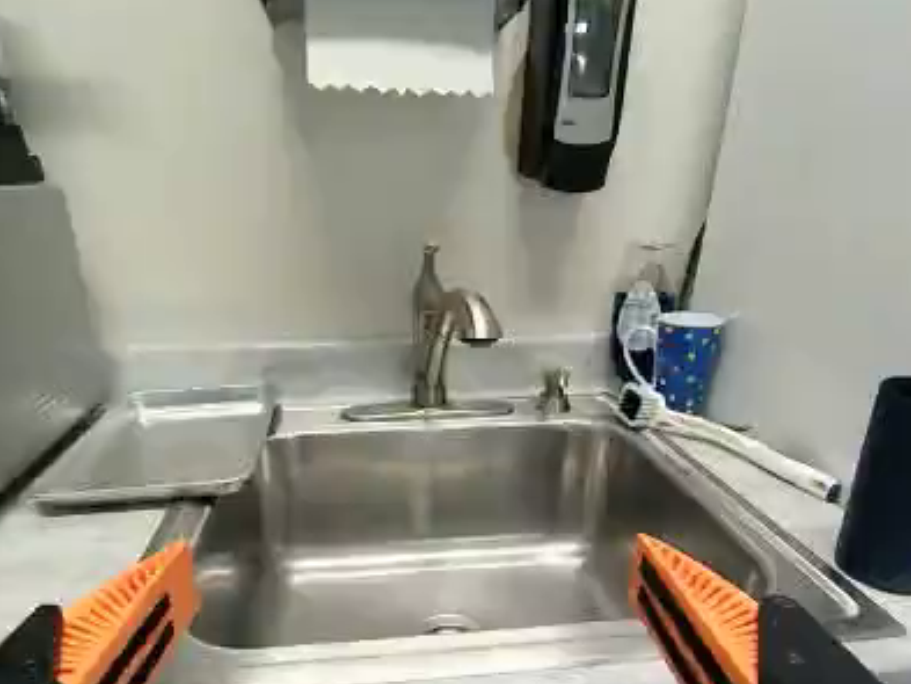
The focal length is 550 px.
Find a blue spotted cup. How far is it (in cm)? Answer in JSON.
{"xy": [689, 344], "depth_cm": 75.7}
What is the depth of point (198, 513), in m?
0.588
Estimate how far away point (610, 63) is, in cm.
69.1
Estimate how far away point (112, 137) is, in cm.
74.0
